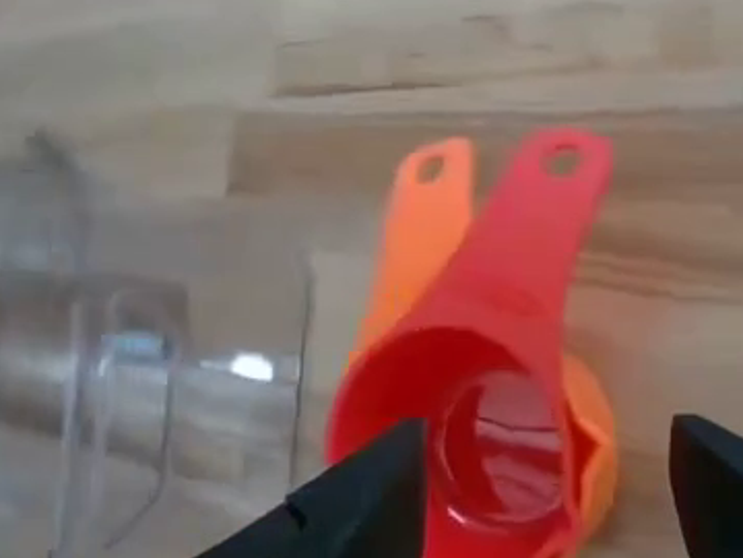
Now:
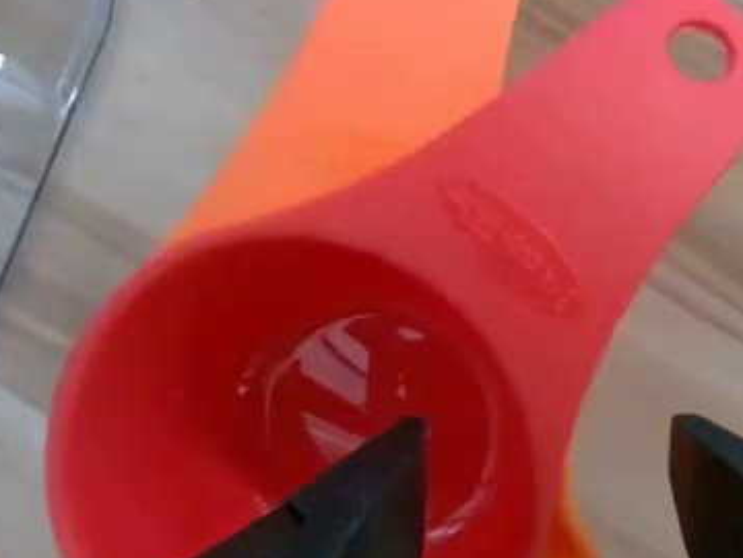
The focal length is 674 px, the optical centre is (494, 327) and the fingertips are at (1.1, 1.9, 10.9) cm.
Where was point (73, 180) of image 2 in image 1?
[313, 386]
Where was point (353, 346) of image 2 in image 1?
[489, 404]
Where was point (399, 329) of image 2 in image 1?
[498, 376]
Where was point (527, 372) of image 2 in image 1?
[530, 352]
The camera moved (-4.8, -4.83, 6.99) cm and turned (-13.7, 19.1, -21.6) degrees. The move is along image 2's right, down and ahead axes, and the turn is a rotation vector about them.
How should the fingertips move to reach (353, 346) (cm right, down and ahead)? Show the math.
Match in image 1: (489, 404)
Lens distortion: small
Corrected for the turn = (489, 404) rotated by (13.7, -19.1, 21.6) degrees = (260, 192)
Parallax in y = 192 - 346 = -154 px
Pixels from centre = 192 - 327 = -135 px
Depth = (focal length * move down - pixels from centre * move ahead) / parallax = (674 * (-4.83) - (-135) * 6.99) / (-154) = (-3255.42 - (-943.65)) / (-154) = -2311.77 / (-154) = 15.0 cm
Right of the camera = (x - centre x) * depth / focal length = (353 - 494) * 15.0 / 674 = -3.1 cm
Down from the camera = (y - centre y) * depth / focal length = (346 - 327) * 15.0 / 674 = 0.4 cm
Offset = (right, down, depth) - fingertips = (-3.1, 0.4, 15.0) - (1.1, 1.9, 10.9) = (-4.2, -1.5, 4.1) cm
Is that point where the fingertips would close? no
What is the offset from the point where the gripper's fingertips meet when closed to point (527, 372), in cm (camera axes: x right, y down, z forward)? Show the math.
Match in image 1: (530, 352)
Lens distortion: small
Corrected for the turn = (530, 352) rotated by (13.7, -19.1, 21.6) degrees = (322, 157)
Parallax in y = 157 - 372 = -215 px
Pixels from centre = 157 - 327 = -170 px
Depth = (focal length * move down - pixels from centre * move ahead) / parallax = (674 * (-4.83) - (-170) * 6.99) / (-215) = (-3255.42 - (-1188.3)) / (-215) = -2067.12 / (-215) = 9.6 cm
Right of the camera = (x - centre x) * depth / focal length = (527 - 494) * 9.6 / 674 = 0.5 cm
Down from the camera = (y - centre y) * depth / focal length = (372 - 327) * 9.6 / 674 = 0.6 cm
Offset = (right, down, depth) - fingertips = (0.5, 0.6, 9.6) - (1.1, 1.9, 10.9) = (-0.6, -1.3, -1.3) cm
Is that point where the fingertips would close? maybe
